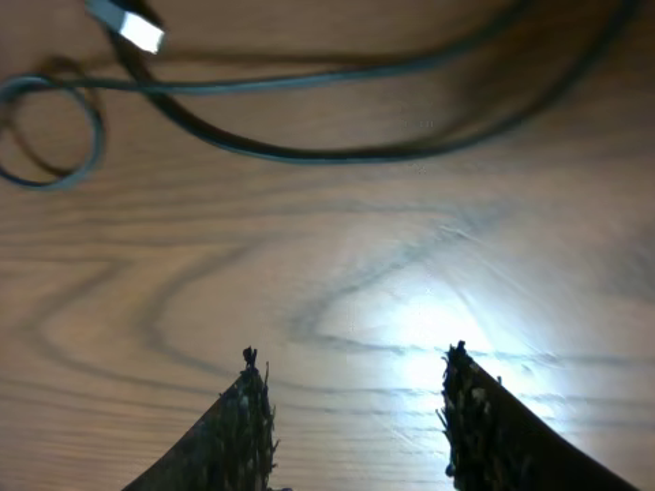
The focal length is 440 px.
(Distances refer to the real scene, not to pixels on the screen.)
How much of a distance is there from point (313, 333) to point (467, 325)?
0.238 feet

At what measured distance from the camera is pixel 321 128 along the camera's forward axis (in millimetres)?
188

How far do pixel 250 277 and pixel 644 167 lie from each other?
0.170 meters

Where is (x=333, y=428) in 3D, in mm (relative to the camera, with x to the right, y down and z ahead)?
(3, 93, 225)

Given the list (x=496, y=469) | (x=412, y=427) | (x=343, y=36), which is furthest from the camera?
(x=412, y=427)

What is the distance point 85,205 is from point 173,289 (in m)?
0.069

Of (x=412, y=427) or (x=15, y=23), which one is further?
(x=15, y=23)

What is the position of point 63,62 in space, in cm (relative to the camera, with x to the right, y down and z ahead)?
(-13.4, -9.3, 22.7)

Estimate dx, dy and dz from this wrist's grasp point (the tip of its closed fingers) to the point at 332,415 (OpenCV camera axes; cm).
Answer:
(-0.1, 5.1, 12.8)

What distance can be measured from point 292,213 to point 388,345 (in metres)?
0.075

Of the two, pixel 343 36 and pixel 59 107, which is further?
pixel 59 107

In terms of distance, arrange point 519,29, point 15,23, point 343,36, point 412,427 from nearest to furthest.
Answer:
point 519,29 → point 343,36 → point 412,427 → point 15,23

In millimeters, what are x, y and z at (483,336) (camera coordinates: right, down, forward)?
(66, 38, 185)

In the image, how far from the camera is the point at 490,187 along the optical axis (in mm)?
170

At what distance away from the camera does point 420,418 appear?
0.206 m

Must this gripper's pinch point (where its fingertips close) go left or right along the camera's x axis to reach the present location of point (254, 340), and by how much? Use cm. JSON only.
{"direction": "left", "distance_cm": 4.0}

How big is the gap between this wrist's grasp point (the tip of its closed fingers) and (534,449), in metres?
0.045

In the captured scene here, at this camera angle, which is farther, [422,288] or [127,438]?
[127,438]

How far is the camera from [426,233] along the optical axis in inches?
7.22

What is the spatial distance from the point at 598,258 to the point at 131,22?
217mm

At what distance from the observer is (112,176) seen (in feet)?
0.769

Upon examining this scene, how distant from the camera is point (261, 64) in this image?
0.191 metres

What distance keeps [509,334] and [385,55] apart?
124 millimetres

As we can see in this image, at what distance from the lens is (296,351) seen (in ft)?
0.724

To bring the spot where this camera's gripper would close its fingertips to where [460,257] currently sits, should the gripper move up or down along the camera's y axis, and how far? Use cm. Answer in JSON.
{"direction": "up", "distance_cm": 3.0}

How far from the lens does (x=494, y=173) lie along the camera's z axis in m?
0.168

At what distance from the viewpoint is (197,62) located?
20.1 centimetres
